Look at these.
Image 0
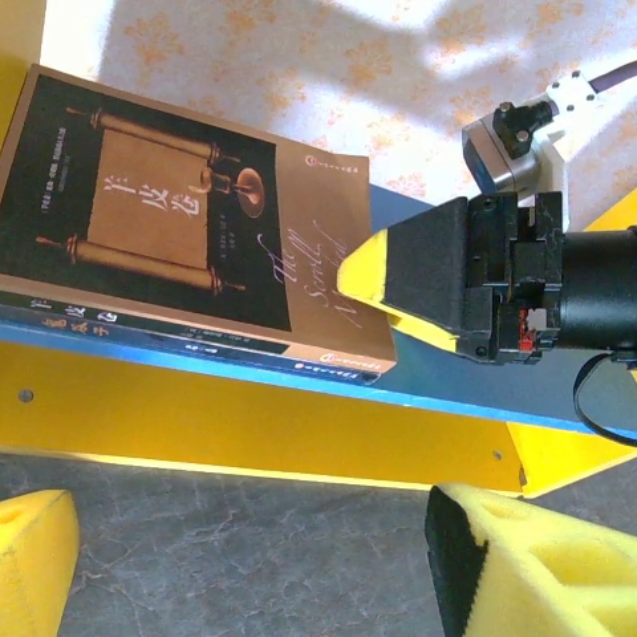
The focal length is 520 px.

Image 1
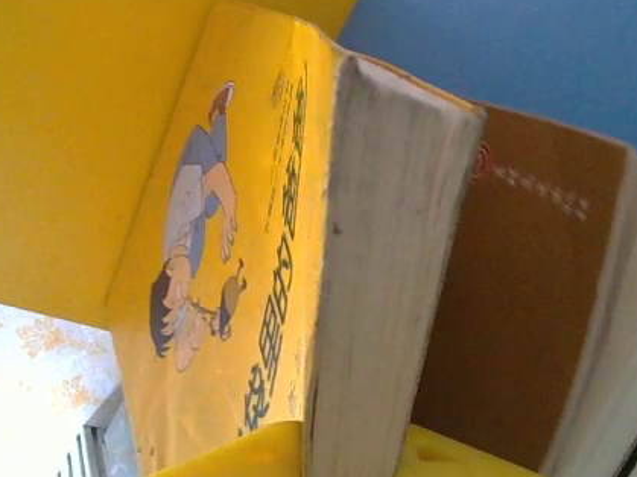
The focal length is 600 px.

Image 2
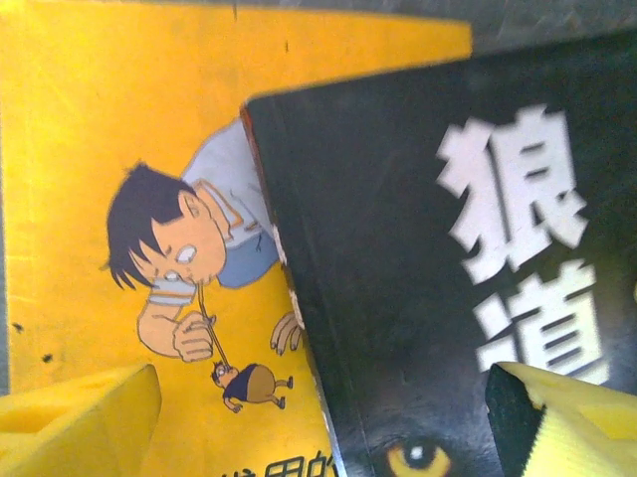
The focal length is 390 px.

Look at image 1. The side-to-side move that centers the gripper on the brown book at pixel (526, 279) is 2.8 cm right.
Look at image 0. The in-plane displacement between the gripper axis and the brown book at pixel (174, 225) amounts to 4.0 cm left and 0.1 cm up.
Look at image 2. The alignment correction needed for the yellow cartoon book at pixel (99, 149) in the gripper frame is 6.4 cm left and 4.6 cm up.
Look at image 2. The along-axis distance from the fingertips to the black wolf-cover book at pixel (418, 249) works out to 2.7 cm.
